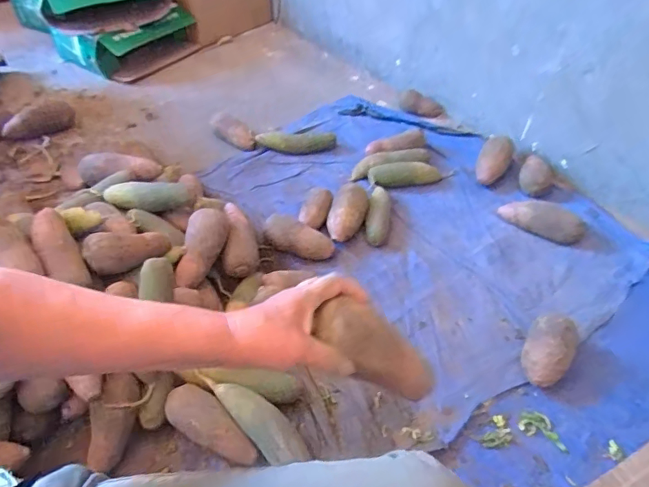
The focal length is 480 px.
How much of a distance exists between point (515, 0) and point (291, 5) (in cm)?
76.3

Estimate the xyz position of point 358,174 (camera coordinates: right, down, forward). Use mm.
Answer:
(81, -171, 1190)

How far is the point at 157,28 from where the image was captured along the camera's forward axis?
1.384 metres

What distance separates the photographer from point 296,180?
1.211 meters

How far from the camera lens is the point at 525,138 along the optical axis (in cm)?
121.0

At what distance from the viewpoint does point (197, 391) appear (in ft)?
2.462

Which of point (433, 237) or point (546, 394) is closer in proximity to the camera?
point (546, 394)

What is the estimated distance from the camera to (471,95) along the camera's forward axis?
4.235 ft

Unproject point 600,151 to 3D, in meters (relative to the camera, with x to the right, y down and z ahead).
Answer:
(0.606, -0.203, 1.093)

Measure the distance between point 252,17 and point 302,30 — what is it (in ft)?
0.574

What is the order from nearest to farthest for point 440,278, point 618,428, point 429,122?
point 618,428 → point 440,278 → point 429,122

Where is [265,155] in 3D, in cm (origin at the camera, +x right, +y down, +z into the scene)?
(-15.4, -22.9, 124.3)

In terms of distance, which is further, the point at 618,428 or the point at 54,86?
the point at 54,86

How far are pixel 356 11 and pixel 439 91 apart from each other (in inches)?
13.95

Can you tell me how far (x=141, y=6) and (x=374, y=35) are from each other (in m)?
0.676

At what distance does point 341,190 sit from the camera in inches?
41.48

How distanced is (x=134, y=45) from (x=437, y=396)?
1244 mm

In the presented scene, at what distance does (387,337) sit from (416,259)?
2.023ft

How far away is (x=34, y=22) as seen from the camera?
4.799 feet

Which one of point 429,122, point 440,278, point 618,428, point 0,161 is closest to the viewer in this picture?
point 618,428

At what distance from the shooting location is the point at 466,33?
4.079 ft

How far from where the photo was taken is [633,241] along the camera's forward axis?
1.059 meters

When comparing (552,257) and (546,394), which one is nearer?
(546,394)
